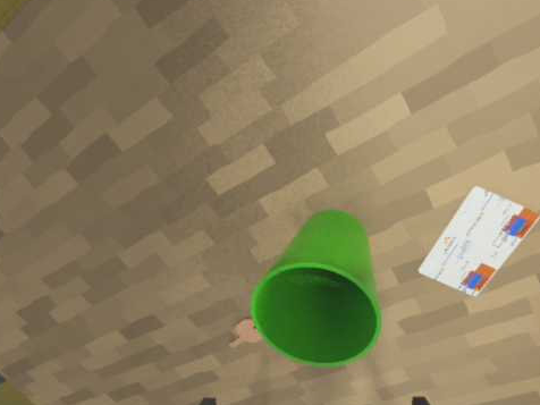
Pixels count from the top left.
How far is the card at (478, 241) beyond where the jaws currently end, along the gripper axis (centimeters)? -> 18.9
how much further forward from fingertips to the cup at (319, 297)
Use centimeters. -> 17.8
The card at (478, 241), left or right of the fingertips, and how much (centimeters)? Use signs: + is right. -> +12.9
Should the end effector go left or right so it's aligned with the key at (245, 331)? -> left
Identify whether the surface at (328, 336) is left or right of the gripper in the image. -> right
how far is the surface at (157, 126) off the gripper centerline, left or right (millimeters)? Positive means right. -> -123
